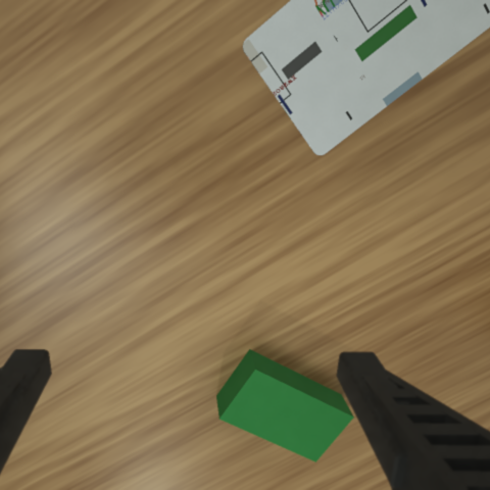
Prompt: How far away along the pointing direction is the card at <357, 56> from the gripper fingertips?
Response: 0.080 metres.

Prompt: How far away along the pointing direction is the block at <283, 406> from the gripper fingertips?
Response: 0.063 metres.

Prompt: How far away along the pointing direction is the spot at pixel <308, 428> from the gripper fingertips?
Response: 0.063 metres.

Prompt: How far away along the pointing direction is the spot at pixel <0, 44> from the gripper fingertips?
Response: 0.075 metres.

